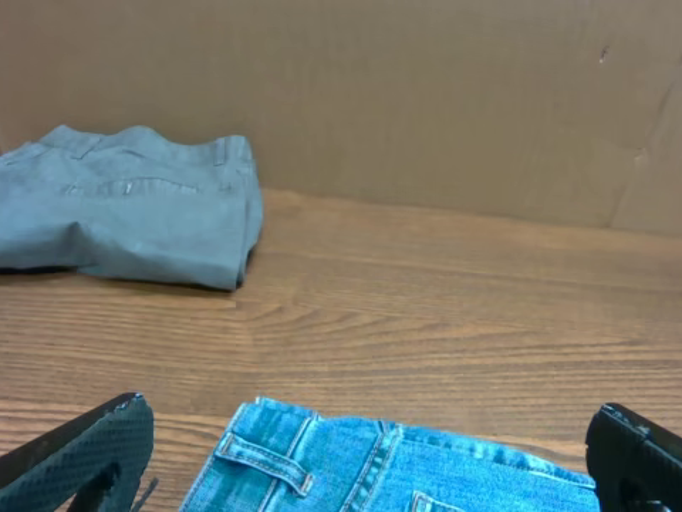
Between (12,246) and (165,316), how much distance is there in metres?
0.130

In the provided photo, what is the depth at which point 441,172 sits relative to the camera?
0.589 meters

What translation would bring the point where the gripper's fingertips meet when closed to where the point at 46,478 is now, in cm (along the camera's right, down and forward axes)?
(-4.8, -0.2, -2.6)

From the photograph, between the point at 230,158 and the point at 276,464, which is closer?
the point at 276,464

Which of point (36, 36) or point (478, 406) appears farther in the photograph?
point (36, 36)

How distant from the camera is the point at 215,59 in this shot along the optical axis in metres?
0.530

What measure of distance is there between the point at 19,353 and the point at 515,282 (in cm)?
42.6

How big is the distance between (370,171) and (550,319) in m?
0.290

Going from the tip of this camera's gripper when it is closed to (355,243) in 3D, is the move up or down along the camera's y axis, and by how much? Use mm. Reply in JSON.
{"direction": "up", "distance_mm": 47}

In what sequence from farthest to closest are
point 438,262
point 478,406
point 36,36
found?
point 36,36 → point 438,262 → point 478,406

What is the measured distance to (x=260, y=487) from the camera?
253mm

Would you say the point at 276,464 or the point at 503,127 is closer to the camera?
the point at 276,464

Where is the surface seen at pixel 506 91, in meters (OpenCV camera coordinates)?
(0.196, -0.194, 0.531)

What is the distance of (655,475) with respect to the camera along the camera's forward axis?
0.070 m

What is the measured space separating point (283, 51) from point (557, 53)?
31.0 cm

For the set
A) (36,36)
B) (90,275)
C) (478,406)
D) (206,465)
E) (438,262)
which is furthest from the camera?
(36,36)

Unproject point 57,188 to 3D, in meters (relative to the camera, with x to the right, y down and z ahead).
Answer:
(-0.268, -0.064, 0.456)

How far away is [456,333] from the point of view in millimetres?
388

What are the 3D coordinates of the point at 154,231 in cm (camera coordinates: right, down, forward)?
(-16.0, -2.1, 40.9)

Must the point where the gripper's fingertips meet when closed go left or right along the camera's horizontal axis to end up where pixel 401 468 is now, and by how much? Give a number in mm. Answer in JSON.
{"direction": "right", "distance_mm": 30}

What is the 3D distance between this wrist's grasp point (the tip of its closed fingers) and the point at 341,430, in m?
0.205

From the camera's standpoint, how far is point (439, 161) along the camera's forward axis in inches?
22.88

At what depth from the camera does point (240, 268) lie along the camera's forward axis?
399mm

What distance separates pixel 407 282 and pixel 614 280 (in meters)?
0.244

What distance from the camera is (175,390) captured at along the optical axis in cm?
31.0

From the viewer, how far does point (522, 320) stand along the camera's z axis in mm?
412

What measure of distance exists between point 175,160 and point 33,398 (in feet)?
0.976
